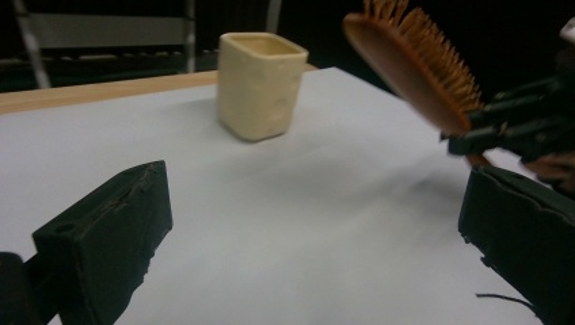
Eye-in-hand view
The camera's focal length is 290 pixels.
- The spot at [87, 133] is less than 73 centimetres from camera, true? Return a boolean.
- true
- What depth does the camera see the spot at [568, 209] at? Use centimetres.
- around 6.5 centimetres
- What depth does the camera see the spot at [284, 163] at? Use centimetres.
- around 35.2 centimetres
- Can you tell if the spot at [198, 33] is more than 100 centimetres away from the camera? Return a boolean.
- true
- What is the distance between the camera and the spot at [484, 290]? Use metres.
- around 0.258 metres
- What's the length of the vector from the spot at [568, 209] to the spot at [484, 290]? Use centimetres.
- around 24.6 centimetres
